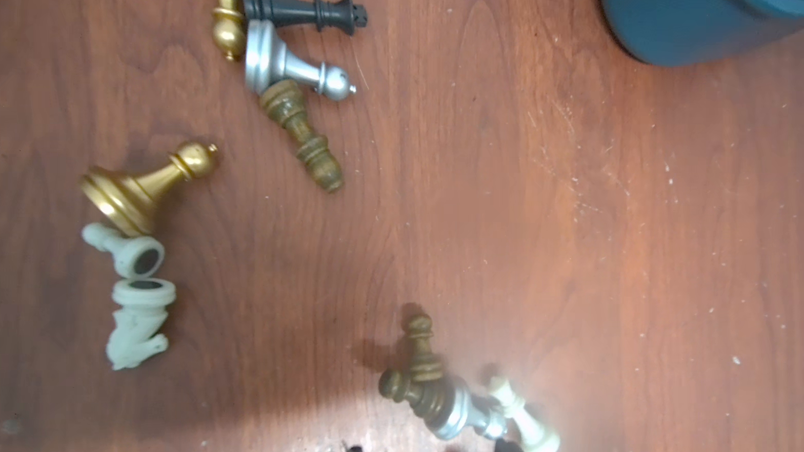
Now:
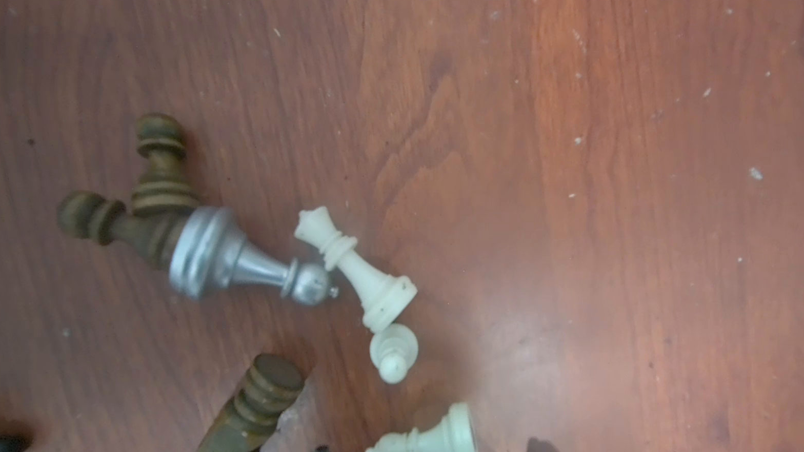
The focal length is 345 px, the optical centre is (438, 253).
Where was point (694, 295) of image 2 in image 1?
[701, 437]
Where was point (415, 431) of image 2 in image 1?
out of view
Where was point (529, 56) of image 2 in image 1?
[619, 284]
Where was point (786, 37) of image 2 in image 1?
[752, 280]
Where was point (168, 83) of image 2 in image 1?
[422, 289]
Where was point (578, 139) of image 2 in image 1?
[642, 334]
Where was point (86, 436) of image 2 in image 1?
out of view
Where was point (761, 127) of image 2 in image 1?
[739, 332]
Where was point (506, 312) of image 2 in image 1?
[595, 444]
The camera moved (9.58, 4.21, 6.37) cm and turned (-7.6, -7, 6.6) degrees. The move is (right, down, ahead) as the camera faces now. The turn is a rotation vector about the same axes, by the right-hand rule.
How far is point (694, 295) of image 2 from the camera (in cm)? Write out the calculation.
Same point in image 1: (701, 437)
Lens distortion: small, but non-square pixels can throw off triangulation
Depth by eye ≈ 13.8 cm
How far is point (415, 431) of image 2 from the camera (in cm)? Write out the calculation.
Same point in image 1: out of view, so can't triangulate
Depth by eye ≈ 12.4 cm
